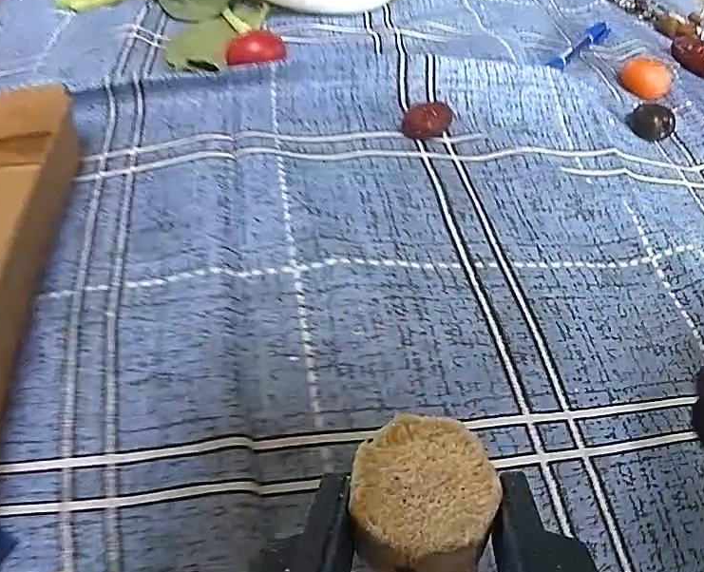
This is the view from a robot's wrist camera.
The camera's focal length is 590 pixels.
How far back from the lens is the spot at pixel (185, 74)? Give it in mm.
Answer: 287 millimetres
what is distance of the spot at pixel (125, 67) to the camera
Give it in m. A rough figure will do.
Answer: 0.30 metres
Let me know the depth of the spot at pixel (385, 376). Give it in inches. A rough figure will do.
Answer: 8 inches
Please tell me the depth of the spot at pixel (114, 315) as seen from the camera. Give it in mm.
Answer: 203 millimetres
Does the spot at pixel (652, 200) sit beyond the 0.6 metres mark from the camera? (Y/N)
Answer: N
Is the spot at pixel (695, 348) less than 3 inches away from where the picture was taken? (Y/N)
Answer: N
